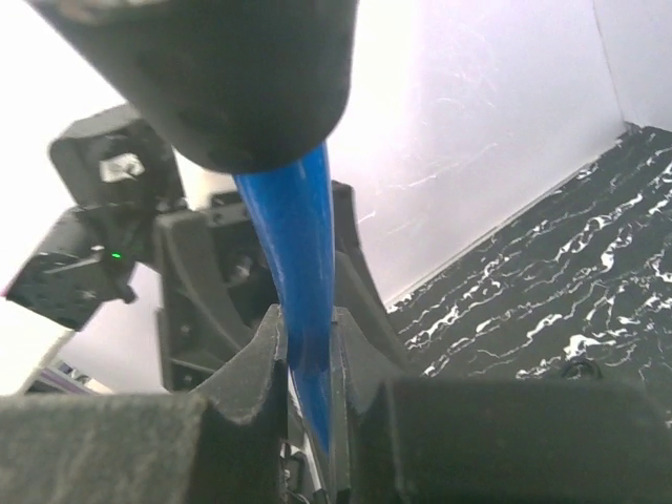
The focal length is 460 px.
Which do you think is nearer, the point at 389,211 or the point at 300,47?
the point at 300,47

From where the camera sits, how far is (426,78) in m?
0.687

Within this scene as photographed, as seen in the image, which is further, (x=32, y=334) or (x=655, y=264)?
(x=655, y=264)

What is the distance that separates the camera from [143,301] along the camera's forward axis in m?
0.734

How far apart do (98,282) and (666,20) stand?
75.2cm

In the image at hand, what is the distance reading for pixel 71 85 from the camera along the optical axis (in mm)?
570

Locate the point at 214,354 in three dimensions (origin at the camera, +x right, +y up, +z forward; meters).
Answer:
(-0.062, -0.052, 0.229)

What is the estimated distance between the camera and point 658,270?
0.582 metres

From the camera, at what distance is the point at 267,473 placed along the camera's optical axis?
0.205 feet

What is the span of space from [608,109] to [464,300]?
1.400ft

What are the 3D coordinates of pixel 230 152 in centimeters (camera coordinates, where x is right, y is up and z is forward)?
(-1.6, 1.5, 6.8)

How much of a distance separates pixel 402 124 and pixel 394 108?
0.097 feet

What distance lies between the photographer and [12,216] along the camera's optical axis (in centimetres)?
62.6

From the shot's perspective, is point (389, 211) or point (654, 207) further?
point (389, 211)

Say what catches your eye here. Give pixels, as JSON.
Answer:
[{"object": "tube", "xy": [301, 242]}]

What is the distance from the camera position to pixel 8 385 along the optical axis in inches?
14.03

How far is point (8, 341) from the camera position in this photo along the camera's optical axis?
332mm

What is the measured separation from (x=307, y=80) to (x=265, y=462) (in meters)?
0.052
